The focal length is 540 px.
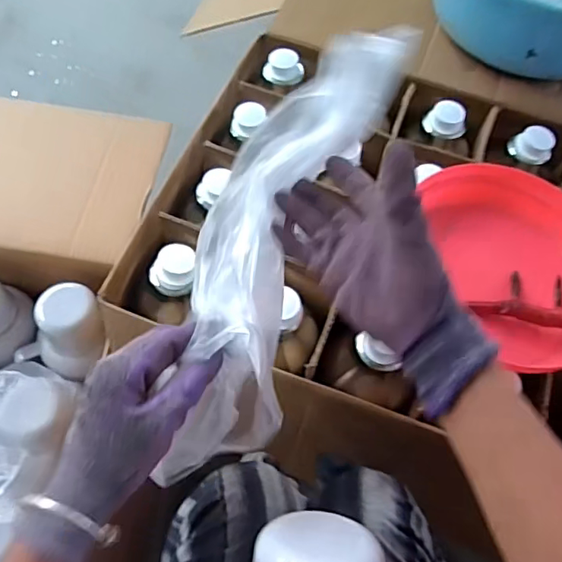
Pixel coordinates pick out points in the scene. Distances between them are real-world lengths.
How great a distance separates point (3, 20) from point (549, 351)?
1467 millimetres

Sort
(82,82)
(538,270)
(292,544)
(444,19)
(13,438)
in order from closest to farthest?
(292,544)
(538,270)
(13,438)
(444,19)
(82,82)

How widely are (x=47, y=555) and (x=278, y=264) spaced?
0.759 ft

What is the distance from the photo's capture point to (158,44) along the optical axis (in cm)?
135.4

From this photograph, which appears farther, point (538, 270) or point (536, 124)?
point (536, 124)

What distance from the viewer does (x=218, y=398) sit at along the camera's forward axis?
0.381 meters

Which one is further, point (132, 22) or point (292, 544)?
point (132, 22)

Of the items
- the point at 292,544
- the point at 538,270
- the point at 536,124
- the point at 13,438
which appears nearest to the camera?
the point at 292,544

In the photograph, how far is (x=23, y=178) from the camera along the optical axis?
2.627 feet

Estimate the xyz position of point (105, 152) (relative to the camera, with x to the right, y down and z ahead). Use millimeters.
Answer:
(-261, -192, 808)

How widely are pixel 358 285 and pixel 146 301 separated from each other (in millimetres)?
313

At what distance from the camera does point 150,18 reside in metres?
1.400

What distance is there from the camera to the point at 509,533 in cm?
31.8

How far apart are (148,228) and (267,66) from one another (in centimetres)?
29.1

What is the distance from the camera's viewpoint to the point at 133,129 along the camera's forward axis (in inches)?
32.64

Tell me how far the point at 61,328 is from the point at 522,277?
57.0 centimetres

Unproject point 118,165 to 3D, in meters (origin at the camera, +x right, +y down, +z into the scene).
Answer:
(-0.242, -0.172, 0.811)

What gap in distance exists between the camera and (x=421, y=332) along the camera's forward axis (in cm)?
34.1

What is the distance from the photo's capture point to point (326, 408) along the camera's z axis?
1.883 ft

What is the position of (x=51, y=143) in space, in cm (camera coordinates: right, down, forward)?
(-34.1, -20.3, 80.6)

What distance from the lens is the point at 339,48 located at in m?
0.431

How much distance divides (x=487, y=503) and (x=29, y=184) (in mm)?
735

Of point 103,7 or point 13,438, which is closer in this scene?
point 13,438
